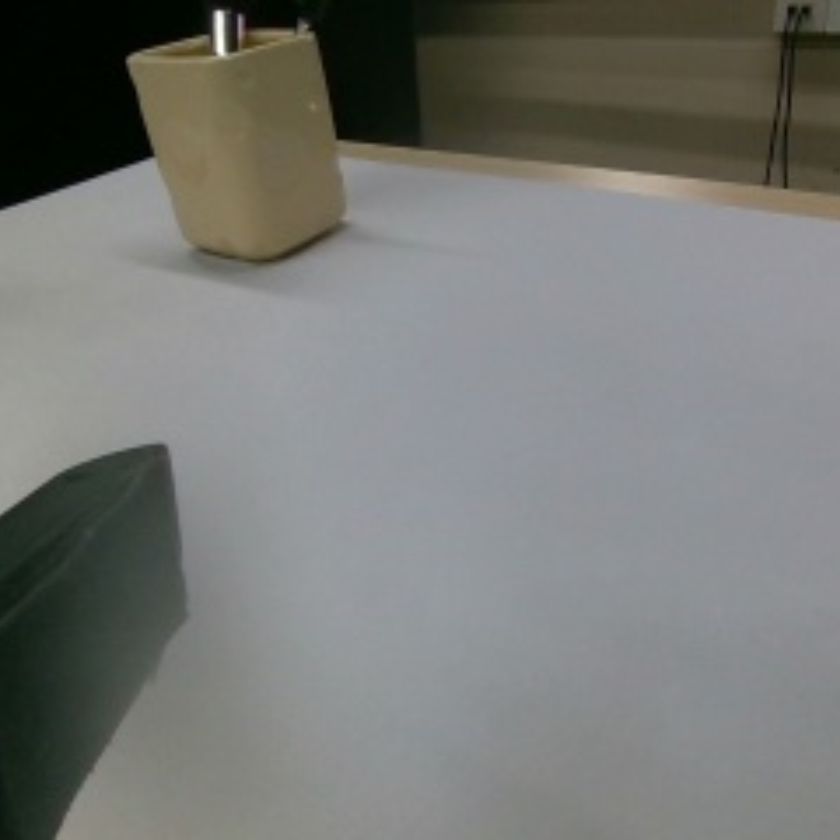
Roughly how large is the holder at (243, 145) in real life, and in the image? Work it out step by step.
Actual size ≈ 10.1 cm
Edge pixels: (223, 59), (272, 256)
Size in the image = √((272 - 223)² + (256 - 59)²) = 203 px
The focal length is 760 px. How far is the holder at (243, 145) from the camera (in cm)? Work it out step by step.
Distance = focal length · actual size / size in the image = 760 · 10.1 / 203 = 37.8 cm
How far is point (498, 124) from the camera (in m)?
1.69
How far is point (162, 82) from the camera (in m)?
0.38
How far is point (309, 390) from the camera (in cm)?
31.1
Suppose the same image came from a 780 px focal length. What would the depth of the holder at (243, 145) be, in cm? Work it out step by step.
Distance = focal length · actual size / size in the image = 780 · 10.1 / 203 = 38.8 cm
